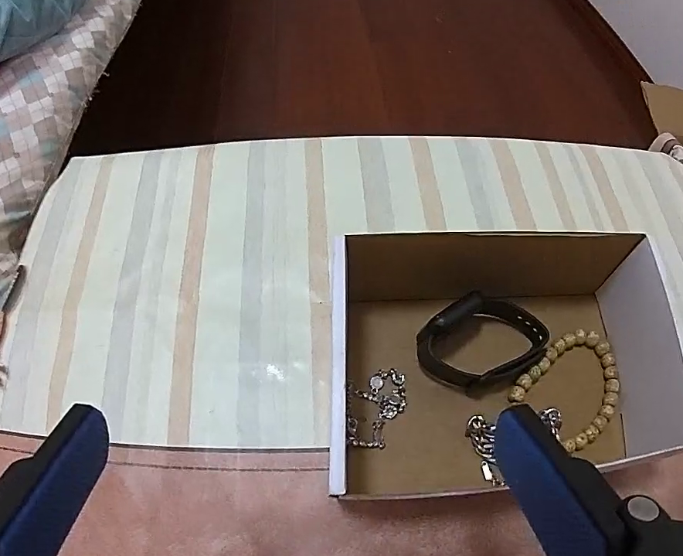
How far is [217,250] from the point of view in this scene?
0.307 metres

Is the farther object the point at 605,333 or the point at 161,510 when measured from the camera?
the point at 605,333

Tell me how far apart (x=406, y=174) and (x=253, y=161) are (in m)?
0.114

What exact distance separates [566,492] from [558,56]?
1.387 meters

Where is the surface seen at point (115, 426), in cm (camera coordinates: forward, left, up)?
(24.8, 13.2, -8.9)

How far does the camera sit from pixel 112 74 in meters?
1.093

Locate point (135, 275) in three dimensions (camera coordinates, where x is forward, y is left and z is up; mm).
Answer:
(297, 138, 1)

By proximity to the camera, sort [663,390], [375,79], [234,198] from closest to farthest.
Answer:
[663,390]
[234,198]
[375,79]

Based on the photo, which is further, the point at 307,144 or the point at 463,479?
the point at 307,144

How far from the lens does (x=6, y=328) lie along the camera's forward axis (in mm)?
275

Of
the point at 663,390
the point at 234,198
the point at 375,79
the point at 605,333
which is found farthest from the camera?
the point at 375,79

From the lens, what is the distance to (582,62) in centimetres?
114.3

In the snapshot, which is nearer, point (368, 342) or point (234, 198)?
point (368, 342)

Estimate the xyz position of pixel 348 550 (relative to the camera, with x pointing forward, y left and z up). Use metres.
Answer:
(0.219, -0.007, -0.142)

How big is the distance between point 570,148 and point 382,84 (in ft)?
2.573

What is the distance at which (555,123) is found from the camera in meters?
1.007

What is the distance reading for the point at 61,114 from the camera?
0.422 meters

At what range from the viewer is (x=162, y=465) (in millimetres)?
239

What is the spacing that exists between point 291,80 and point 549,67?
2.297 feet

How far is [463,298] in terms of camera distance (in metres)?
0.250

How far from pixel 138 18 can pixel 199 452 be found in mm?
1476

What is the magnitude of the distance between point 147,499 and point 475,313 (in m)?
0.210

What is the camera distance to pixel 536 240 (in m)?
0.231
